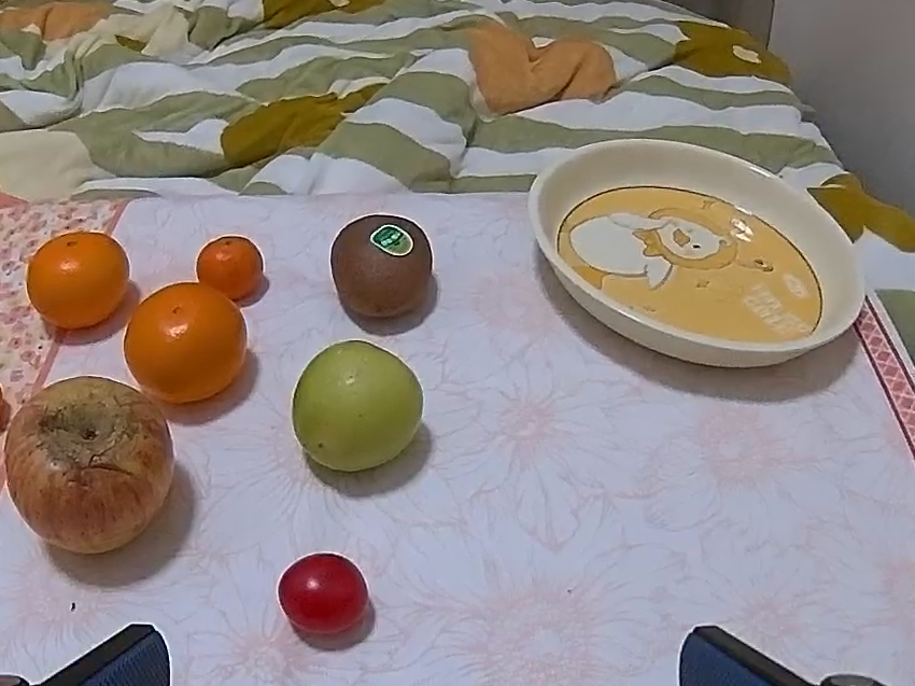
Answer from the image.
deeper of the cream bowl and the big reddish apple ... The cream bowl
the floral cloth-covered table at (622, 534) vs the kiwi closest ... The floral cloth-covered table
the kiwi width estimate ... 5.2 cm
